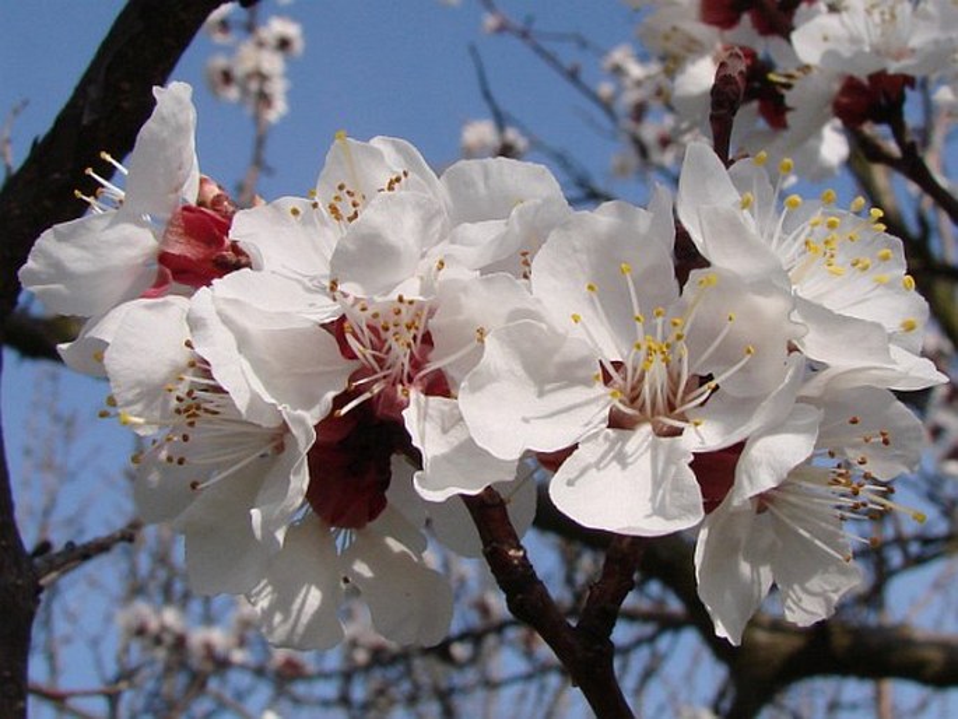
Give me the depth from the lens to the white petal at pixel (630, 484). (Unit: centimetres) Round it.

17 cm

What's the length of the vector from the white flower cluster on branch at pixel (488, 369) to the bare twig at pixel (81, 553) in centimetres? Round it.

10 cm

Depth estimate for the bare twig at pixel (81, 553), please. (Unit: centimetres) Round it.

25 cm

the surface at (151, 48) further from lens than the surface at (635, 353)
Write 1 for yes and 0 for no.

1

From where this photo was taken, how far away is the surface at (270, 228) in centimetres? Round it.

19 cm

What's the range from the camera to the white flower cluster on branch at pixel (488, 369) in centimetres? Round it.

17 cm

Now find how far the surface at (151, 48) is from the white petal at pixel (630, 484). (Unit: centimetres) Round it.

10 cm

